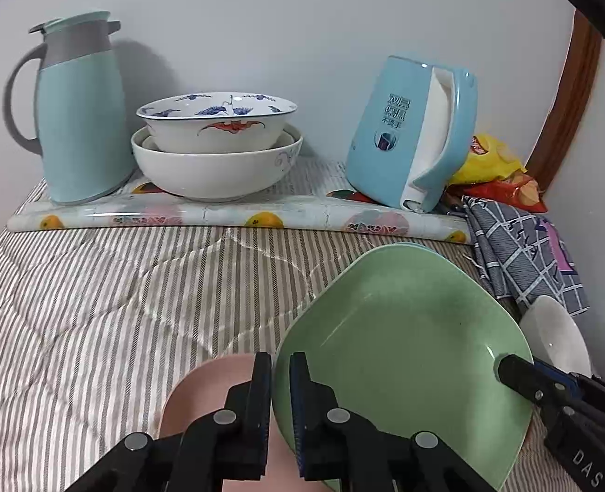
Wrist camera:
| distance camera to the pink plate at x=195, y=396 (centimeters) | 14.8 |
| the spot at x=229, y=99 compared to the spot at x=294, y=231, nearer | spot at x=294, y=231 |
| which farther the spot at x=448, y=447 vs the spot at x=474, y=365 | spot at x=474, y=365 |
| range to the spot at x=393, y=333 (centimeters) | 16.0 |
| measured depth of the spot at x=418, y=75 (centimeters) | 27.0 |
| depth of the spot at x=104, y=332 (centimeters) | 17.7 |
